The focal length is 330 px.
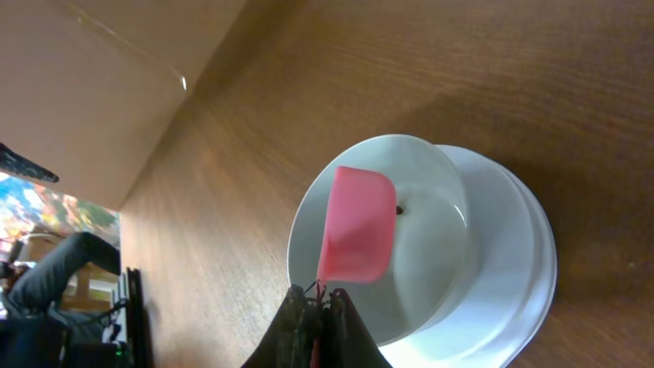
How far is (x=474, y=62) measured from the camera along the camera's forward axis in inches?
11.25

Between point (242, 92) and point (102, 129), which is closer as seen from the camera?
point (242, 92)

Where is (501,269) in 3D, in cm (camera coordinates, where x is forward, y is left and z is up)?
(17.2, -9.2, -4.5)

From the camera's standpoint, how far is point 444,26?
0.329 m

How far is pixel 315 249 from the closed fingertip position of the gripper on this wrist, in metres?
0.133

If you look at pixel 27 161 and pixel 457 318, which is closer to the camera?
pixel 457 318

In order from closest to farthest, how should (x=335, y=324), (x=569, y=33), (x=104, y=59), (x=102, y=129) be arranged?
(x=335, y=324) → (x=569, y=33) → (x=104, y=59) → (x=102, y=129)

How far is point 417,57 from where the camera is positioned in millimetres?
338

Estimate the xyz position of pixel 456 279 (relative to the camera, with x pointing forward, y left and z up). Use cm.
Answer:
(14.0, -5.6, -4.1)

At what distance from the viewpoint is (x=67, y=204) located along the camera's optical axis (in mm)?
2240

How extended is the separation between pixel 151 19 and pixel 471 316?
0.882 m

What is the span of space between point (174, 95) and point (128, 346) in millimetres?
610

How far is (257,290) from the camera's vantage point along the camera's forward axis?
36.3 centimetres

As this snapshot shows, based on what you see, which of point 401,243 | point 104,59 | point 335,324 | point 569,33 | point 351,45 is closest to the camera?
point 335,324

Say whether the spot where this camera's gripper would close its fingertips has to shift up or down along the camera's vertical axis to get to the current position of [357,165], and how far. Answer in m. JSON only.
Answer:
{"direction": "up", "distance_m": 0.047}

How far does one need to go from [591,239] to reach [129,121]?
0.932m

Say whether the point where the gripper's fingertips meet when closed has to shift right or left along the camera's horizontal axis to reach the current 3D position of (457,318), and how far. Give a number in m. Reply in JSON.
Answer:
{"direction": "right", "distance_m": 0.072}

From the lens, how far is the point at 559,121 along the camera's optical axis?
0.219 metres

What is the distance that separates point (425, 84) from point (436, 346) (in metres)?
0.230

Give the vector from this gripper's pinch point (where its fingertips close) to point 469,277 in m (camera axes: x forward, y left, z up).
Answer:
(0.074, -0.074, -0.013)

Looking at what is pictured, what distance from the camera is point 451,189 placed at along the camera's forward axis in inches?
7.59

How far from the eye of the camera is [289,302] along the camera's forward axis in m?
0.082

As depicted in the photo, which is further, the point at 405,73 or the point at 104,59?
the point at 104,59

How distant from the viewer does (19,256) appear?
205.2cm

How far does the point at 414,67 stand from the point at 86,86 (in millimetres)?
777

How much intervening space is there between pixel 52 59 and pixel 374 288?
2.828 ft

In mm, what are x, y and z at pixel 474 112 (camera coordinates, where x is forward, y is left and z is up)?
(266, -121, 57)
